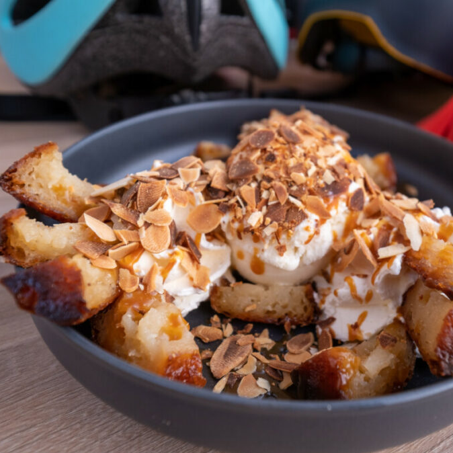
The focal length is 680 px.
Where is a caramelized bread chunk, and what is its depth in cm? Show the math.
Location: (359, 368)
Opposite edges: (297, 386), (414, 350)
Size in pixels = √((414 - 297)² + (386 - 350)²) = 122 px
Real size ≈ 4.4 cm
Distance = focal length × real size / size in pixels = 680 × 4.4 / 122 = 24.5 cm
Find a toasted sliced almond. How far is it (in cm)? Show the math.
Location: (113, 187)
Opposite edges: (90, 195), (132, 178)
Size in pixels = √((132 - 90)² + (195 - 178)²) = 45 px
Real size ≈ 1.9 cm
Distance = focal length × real size / size in pixels = 680 × 1.9 / 45 = 28.7 cm
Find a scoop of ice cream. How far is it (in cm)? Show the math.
Location: (290, 197)
Opposite edges: (270, 283), (310, 113)
Size in pixels = √((310 - 270)² + (283 - 113)²) = 175 px
Real size ≈ 7.6 cm
Distance = focal length × real size / size in pixels = 680 × 7.6 / 175 = 29.5 cm
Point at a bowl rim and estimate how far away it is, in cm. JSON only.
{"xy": [306, 404], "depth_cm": 21.0}
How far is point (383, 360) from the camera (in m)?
0.25
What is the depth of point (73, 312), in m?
0.23
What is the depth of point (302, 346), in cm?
27.6
